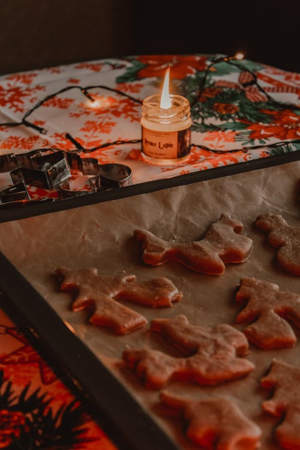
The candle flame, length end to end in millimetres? 38 millimetres
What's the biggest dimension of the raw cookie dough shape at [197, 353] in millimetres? 82 millimetres
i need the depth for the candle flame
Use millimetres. 731 millimetres
